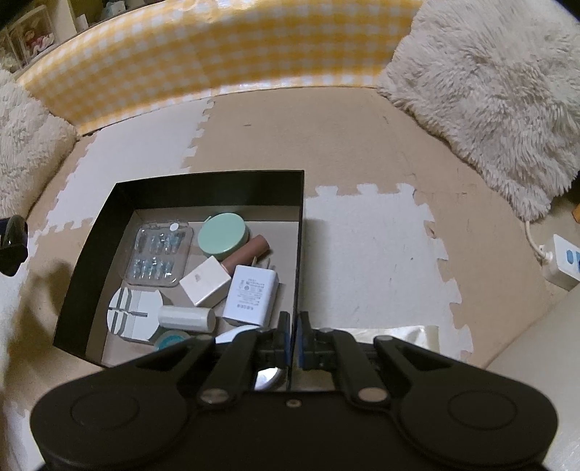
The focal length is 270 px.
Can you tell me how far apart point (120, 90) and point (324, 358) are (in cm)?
59.3

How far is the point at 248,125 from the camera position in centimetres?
37.4

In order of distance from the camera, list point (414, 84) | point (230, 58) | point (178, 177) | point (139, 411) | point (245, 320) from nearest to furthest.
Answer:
point (139, 411), point (245, 320), point (178, 177), point (414, 84), point (230, 58)

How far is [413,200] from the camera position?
11.06 inches

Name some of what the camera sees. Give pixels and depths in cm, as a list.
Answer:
- black box (119, 225): 23.9 cm

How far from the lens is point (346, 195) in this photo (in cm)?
28.7

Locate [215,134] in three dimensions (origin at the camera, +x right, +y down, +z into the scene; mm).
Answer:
(-121, -175, 368)

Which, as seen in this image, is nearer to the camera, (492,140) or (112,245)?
(112,245)

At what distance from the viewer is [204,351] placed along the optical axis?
77 millimetres

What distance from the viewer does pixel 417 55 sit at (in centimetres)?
29.3

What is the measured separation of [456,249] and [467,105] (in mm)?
194

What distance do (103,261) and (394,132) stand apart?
404 millimetres

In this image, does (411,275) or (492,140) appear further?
(492,140)

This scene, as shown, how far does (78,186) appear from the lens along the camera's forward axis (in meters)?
0.35

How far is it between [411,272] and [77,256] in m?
0.40

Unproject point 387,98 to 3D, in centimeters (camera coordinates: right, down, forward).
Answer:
(16.2, -27.2, 40.4)

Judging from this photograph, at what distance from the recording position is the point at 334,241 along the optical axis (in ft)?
0.84

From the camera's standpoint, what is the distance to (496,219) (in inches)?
10.36
